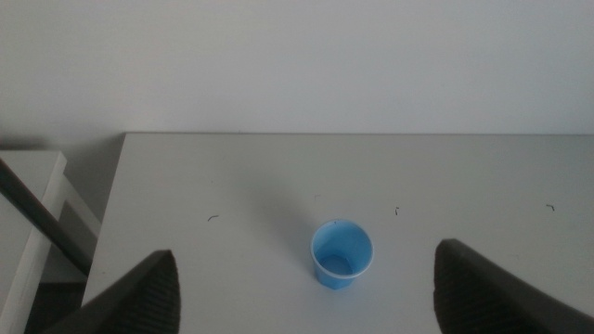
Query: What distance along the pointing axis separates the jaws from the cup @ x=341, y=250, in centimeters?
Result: 34.4 cm
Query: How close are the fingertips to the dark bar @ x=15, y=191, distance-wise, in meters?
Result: 0.377 m
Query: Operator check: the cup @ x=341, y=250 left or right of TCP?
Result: right
